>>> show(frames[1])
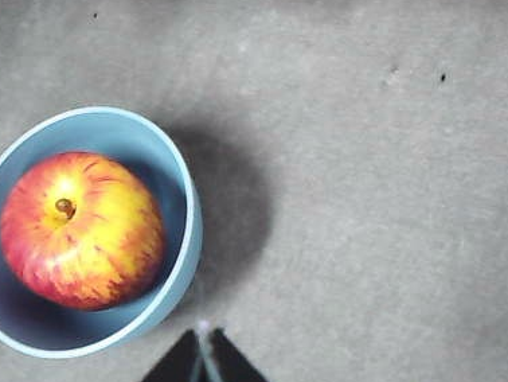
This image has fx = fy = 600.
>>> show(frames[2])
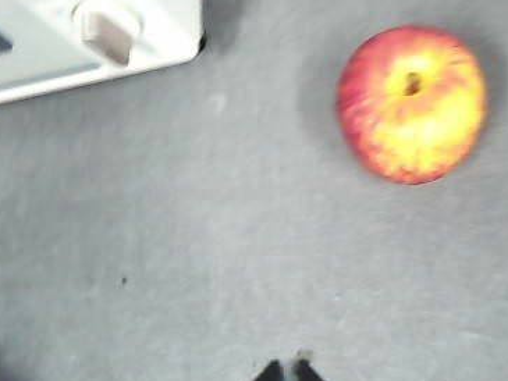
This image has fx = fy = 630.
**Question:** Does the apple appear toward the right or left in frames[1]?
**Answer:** Left.

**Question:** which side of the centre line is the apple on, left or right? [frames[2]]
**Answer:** Right.

